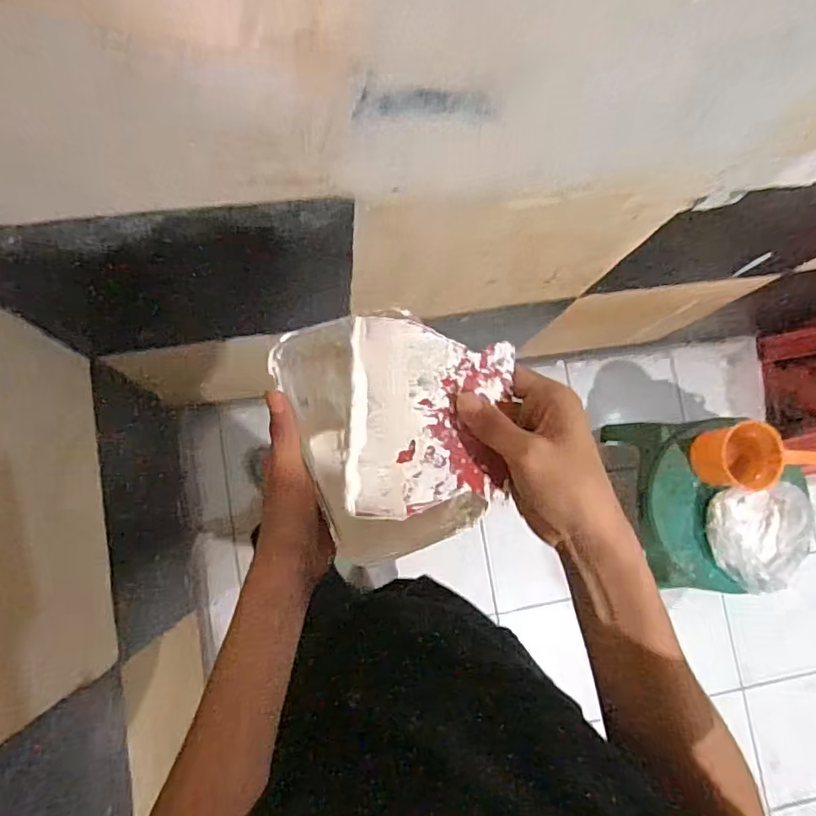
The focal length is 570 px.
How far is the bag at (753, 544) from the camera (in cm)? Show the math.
Edge pixels: (761, 489), (760, 594)
Physical span: about 22.0 cm
Span in pixels = sqrt((761 - 760)^2 + (594 - 489)^2) = 105 px
Distance = focal length * physical span / span in pixels = 570 * 22.0 / 105 = 119.4 cm
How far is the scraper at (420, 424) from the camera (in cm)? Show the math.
Edge pixels: (403, 315), (403, 520)
Physical span: about 13.0 cm
Span in pixels = 520 - 315 = 205 px
Distance = focal length * physical span / span in pixels = 570 * 13.0 / 205 = 36.1 cm
